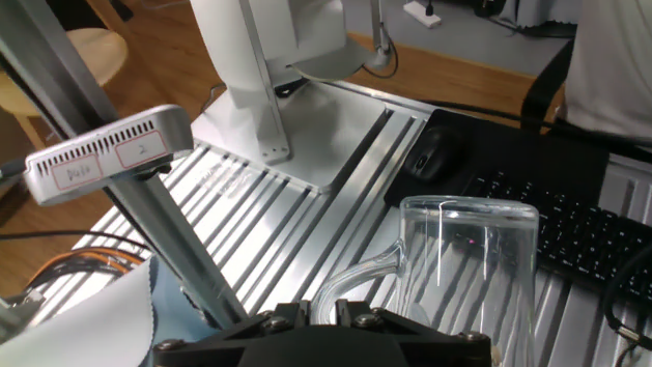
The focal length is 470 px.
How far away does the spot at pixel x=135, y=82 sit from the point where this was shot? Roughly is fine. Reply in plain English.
The camera is 2.5 metres from the spot at pixel x=135, y=82.

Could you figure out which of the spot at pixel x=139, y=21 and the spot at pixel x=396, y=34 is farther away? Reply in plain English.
The spot at pixel x=139, y=21 lies farther out.

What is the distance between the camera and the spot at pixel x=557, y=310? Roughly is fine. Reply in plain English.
The camera is 0.5 metres from the spot at pixel x=557, y=310.

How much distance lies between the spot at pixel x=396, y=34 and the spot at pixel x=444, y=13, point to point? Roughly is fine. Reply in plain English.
My estimate is 0.3 metres.

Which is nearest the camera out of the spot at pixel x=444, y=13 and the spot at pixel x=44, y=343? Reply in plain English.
Going with the spot at pixel x=44, y=343.

